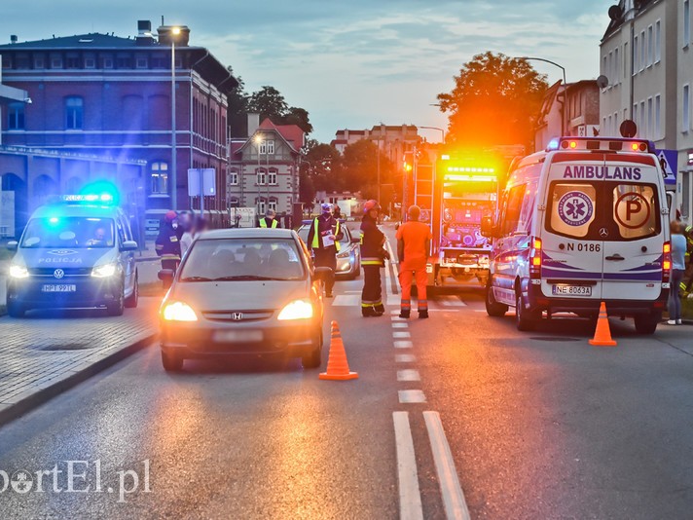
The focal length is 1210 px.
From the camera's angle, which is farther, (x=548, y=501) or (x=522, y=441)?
(x=522, y=441)

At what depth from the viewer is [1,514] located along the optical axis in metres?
6.71

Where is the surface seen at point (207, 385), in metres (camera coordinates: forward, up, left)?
(12.18, -1.26, 1.40)

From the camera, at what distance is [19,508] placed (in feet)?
22.4

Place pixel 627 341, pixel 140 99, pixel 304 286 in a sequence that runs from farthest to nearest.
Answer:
pixel 140 99
pixel 627 341
pixel 304 286

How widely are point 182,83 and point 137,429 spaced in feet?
221

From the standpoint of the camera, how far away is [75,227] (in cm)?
2169

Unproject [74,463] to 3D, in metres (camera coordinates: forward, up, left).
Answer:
(8.15, -1.37, 1.84)

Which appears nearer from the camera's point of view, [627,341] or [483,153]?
[627,341]

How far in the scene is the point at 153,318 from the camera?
19.6m

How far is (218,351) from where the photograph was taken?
41.6ft

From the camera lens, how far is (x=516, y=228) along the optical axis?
61.6 ft

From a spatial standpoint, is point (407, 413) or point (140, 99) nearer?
point (407, 413)

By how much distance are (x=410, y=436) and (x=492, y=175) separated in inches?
755

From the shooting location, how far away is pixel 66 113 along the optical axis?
76120 mm

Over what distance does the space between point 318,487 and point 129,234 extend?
653 inches

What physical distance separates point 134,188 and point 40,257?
3822 centimetres

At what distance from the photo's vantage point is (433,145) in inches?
1707

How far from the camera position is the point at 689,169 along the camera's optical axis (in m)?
49.1

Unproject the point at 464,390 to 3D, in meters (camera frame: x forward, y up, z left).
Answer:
(11.49, -1.24, -1.13)

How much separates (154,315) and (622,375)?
979cm

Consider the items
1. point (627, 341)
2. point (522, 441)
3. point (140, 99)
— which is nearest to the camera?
point (522, 441)

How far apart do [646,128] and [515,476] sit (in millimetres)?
51453
